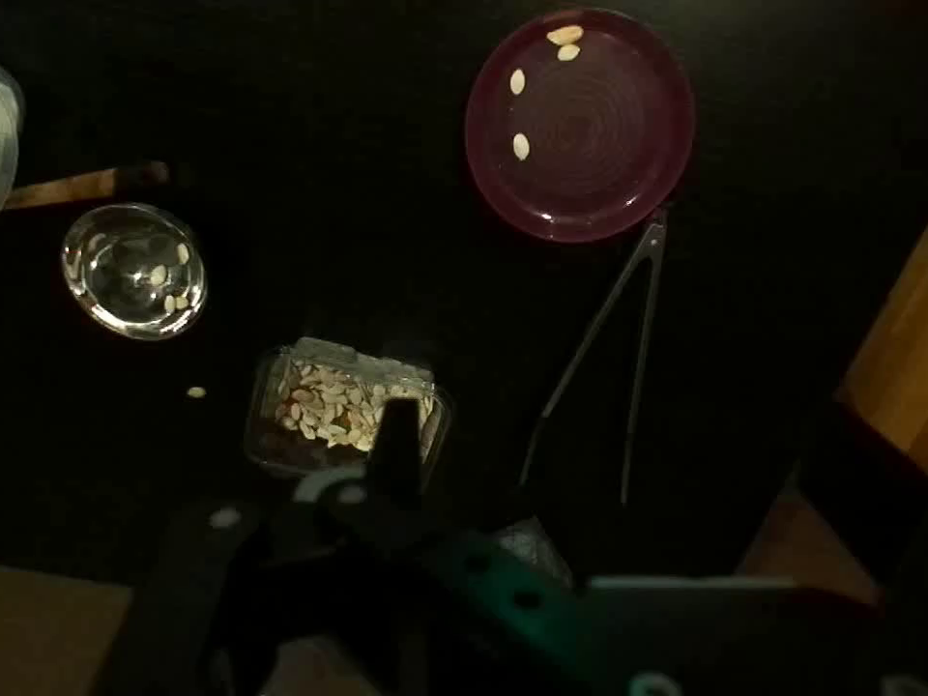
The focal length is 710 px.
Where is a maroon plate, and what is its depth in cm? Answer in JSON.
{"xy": [603, 107], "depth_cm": 57.7}
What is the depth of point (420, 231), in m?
0.635
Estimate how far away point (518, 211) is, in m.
0.612
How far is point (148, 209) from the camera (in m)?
0.585
